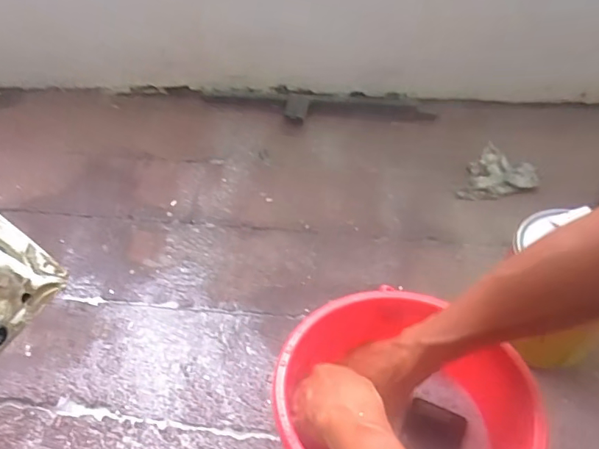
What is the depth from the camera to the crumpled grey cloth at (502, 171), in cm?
100.5
